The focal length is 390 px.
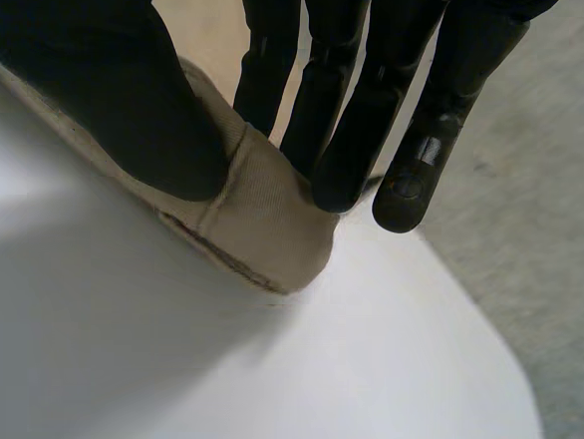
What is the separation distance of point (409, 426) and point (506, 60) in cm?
40.6

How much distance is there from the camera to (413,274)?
387 mm

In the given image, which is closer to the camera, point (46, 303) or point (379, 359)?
point (46, 303)

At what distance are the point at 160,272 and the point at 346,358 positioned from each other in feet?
0.37

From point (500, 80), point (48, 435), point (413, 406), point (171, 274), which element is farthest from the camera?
point (500, 80)

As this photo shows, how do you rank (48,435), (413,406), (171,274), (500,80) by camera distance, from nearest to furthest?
(48,435) → (171,274) → (413,406) → (500,80)

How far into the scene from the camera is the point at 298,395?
166 millimetres

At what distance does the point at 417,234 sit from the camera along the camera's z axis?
51.0 centimetres

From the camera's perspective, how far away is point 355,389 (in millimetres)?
199

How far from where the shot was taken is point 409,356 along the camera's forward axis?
267mm

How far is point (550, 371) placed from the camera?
1.611ft

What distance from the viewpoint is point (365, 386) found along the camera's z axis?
8.15 inches

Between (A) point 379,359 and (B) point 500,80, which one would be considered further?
(B) point 500,80

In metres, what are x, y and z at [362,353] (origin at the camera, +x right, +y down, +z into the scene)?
(0.040, 0.077, 0.225)

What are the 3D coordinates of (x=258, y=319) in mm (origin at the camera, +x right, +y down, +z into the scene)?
(-15, 45, 176)

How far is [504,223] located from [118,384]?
0.48 metres

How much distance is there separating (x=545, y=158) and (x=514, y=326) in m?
0.21

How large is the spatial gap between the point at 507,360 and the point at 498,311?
0.06 m

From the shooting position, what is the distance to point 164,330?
0.14m

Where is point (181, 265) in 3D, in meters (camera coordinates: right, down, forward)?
(-0.046, 0.019, 0.162)

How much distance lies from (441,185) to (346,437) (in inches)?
15.24

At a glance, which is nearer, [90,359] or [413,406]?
[90,359]

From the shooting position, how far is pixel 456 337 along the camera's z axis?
37.2 cm
